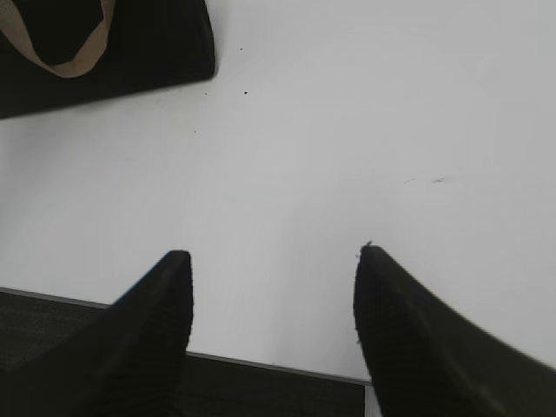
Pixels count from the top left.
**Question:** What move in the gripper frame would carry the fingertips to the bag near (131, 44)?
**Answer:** Move 0.128 m to the left, 0.033 m up and 0.325 m forward.

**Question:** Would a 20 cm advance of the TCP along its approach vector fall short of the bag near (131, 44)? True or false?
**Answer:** true

